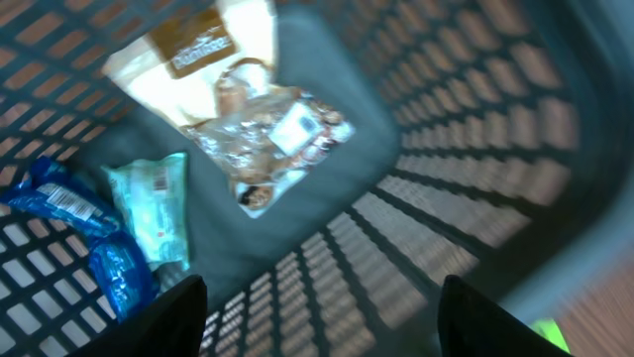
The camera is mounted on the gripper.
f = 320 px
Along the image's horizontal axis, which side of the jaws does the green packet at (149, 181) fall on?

left

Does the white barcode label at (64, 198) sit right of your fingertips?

Nope.

